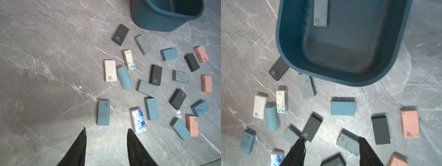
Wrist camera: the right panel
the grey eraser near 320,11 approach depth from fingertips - 171 mm.
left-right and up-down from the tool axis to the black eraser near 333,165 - Right: 2 mm, down: 155 mm.
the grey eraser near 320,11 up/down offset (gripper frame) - Up: 91 mm.
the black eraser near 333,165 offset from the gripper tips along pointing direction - 70 mm.
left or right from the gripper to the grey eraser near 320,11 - Left.
